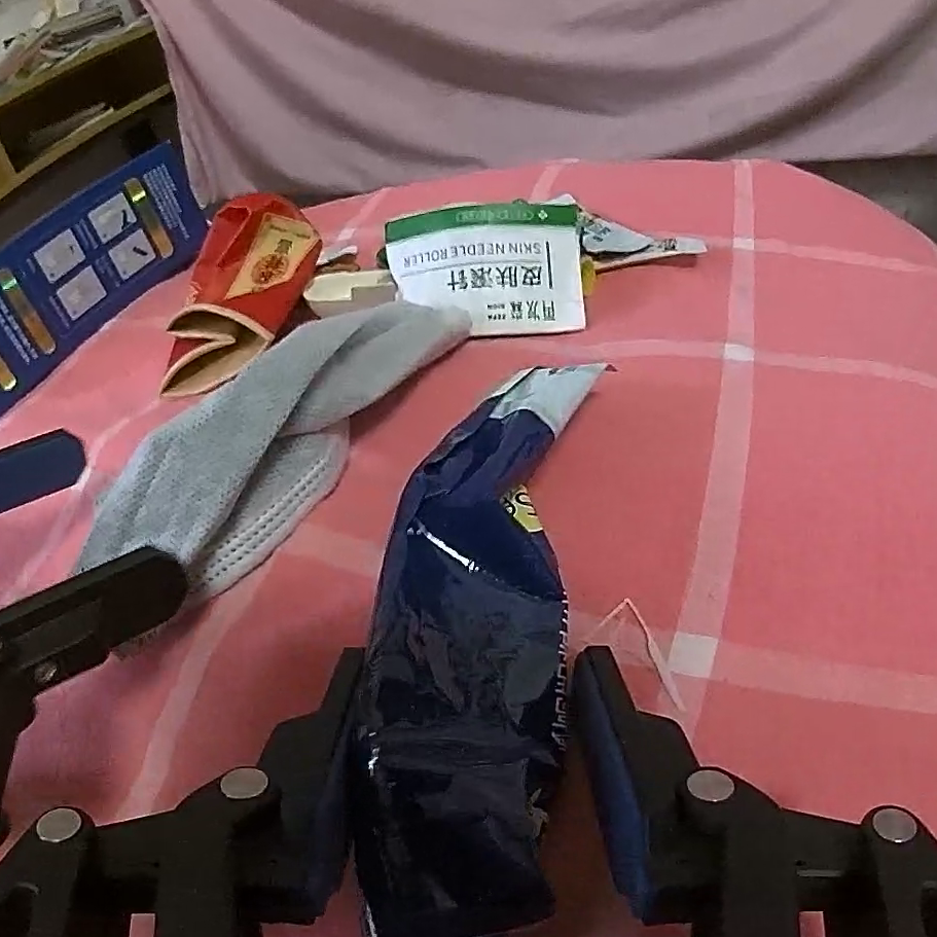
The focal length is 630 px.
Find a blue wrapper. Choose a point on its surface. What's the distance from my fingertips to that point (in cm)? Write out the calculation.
Where the fingertips would meet: pixel (474, 674), depth ≈ 12.9 cm
Blue wrapper: pixel (460, 713), depth ≈ 9.0 cm
Ahead = object depth - fingertip depth = 9.0 - 12.9 = -3.9 cm
Right of the fingertips ≈ -0.2 cm
Down from the fingertips ≈ -0.5 cm
Straight-line distance = √(ahead² + right² + down²) = √((-3.9)² + (-0.2)² + (-0.5)²) = 3.9 cm
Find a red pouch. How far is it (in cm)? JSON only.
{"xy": [259, 253], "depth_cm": 24.2}
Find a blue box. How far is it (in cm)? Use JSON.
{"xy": [134, 229], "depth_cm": 29.4}
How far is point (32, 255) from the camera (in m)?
0.25
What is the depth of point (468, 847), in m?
0.07
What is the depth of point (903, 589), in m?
0.11
